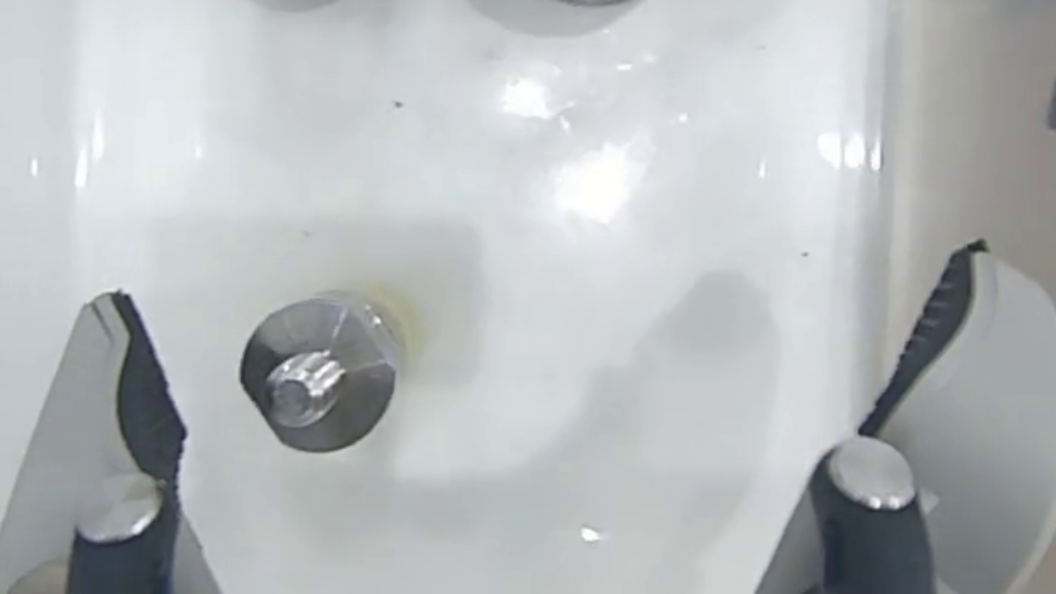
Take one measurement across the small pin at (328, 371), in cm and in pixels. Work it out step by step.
Physical size ≈ 2.4 cm
Edges: (283, 307), (371, 431)
Size in the image = √((371 − 283)² + (431 − 307)²) = 152 px
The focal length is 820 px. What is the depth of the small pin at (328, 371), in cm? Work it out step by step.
Distance = focal length × physical size / size in the image = 820 × 2.4 / 152 = 12.9 cm
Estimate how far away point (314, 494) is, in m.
0.179
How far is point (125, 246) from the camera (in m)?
0.174
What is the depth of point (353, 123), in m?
0.174
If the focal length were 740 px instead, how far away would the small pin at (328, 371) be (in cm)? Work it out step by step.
Distance = focal length × physical size / size in the image = 740 × 2.4 / 152 = 11.7 cm
